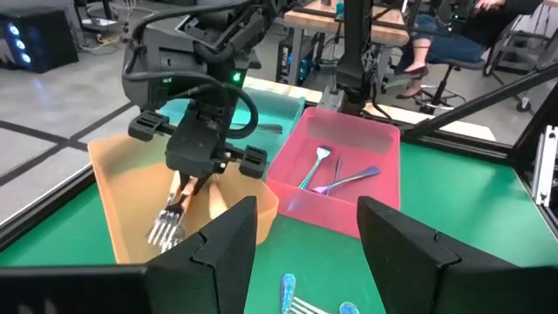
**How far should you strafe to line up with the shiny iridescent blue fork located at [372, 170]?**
15.9 cm to the right

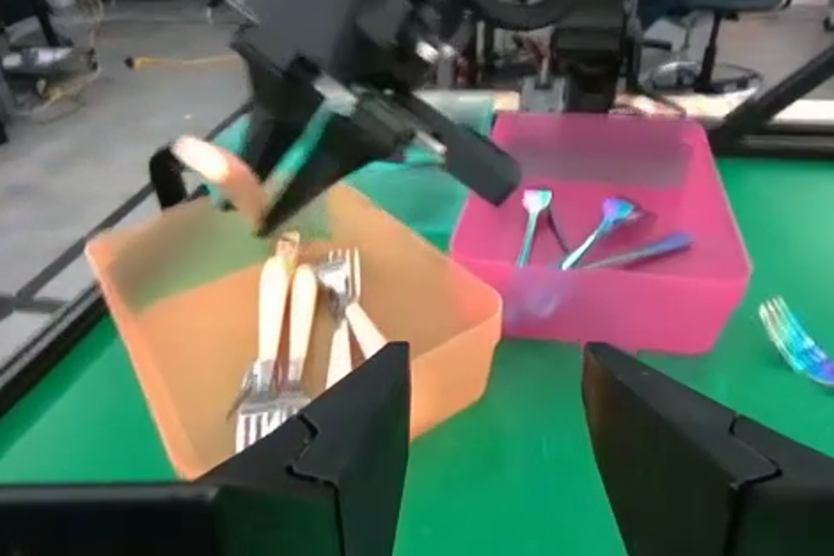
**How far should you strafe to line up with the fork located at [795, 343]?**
21.9 cm to the right

